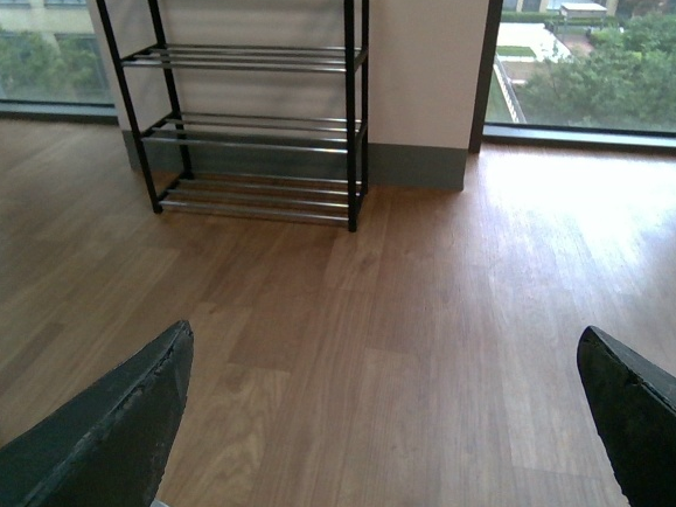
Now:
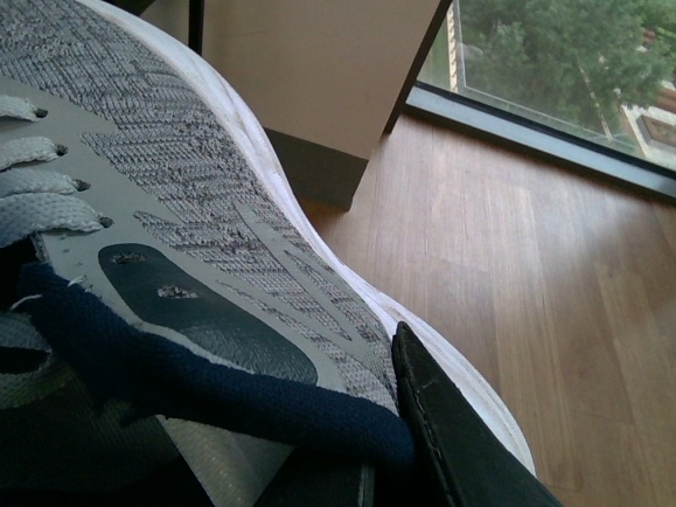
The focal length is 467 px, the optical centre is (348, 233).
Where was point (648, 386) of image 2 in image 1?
out of view
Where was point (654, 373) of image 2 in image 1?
out of view
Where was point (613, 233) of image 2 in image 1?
out of view
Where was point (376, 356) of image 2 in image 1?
moved
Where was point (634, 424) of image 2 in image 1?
out of view
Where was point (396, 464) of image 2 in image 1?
on the gripper
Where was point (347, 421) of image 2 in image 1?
on the gripper
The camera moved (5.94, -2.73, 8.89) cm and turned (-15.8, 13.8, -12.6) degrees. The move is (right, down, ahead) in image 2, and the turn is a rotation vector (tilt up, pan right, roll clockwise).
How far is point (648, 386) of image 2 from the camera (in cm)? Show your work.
Same point in image 1: out of view, so can't triangulate
Depth by eye ≈ 76.3 cm
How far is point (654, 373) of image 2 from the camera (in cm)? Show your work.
Same point in image 1: out of view, so can't triangulate
Depth by eye ≈ 78.4 cm
